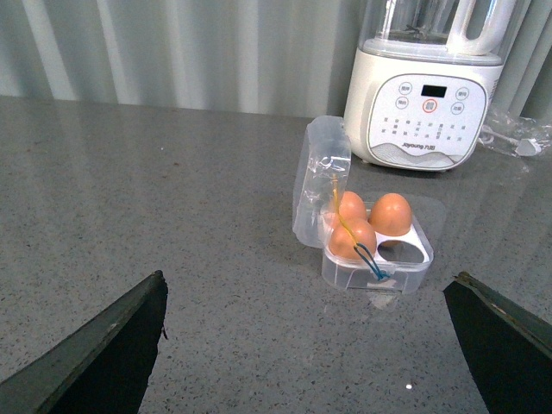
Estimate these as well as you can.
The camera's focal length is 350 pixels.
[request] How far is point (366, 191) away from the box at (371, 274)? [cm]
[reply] Approximately 20.6 cm
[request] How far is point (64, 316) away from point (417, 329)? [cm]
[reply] Approximately 28.9 cm
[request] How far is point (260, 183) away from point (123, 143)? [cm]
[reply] Approximately 26.6 cm
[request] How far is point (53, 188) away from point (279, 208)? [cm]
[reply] Approximately 29.4 cm
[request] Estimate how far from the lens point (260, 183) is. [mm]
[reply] Approximately 485 mm
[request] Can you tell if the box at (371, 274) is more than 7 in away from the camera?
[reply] Yes
